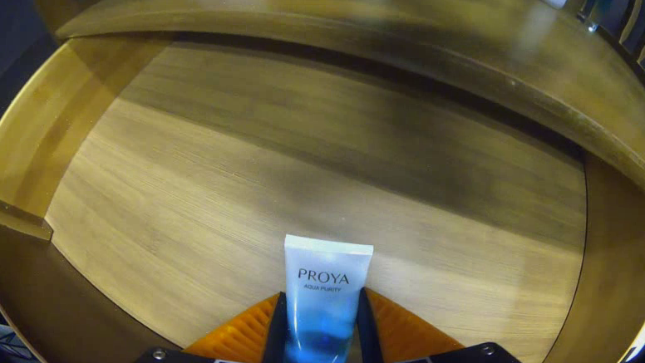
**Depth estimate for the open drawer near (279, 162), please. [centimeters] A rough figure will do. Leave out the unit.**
18

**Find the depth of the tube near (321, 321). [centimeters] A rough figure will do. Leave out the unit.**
12

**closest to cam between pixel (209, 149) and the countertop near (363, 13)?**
countertop near (363, 13)

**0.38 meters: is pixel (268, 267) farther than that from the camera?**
No

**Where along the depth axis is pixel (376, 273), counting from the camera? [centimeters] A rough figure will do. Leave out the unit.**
15

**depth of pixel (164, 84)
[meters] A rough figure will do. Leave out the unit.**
0.21

